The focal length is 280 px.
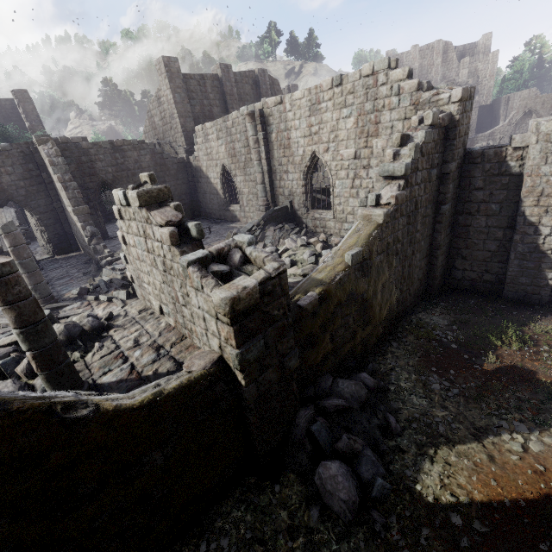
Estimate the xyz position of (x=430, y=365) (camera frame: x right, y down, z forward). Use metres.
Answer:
(4.65, 2.68, 8.28)

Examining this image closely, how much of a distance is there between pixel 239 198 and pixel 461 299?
14.8 m

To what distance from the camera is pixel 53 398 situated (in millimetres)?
3568

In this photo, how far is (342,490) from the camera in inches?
205

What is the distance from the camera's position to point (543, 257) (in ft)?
32.3

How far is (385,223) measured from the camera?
8102 mm

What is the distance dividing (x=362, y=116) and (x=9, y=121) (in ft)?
158

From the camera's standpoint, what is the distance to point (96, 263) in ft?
49.0

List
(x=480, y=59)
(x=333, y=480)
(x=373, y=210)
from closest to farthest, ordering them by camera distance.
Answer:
(x=333, y=480) → (x=373, y=210) → (x=480, y=59)

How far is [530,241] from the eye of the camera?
9.88 m

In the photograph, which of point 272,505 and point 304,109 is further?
point 304,109

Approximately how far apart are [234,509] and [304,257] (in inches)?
314

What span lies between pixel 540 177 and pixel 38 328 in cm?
1439

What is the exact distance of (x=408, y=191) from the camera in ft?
28.2

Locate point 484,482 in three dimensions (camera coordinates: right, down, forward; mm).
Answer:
(4024, 3991, 5332)

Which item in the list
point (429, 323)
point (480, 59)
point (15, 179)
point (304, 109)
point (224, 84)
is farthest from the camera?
point (480, 59)

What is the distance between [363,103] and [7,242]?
14.4 metres

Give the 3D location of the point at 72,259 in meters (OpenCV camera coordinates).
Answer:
(-12.79, -1.06, 17.38)

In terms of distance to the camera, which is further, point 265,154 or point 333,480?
point 265,154

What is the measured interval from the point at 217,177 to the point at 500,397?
2002 centimetres

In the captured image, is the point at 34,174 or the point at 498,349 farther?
the point at 34,174

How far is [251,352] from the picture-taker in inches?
187

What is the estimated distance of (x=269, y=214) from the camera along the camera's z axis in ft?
49.9
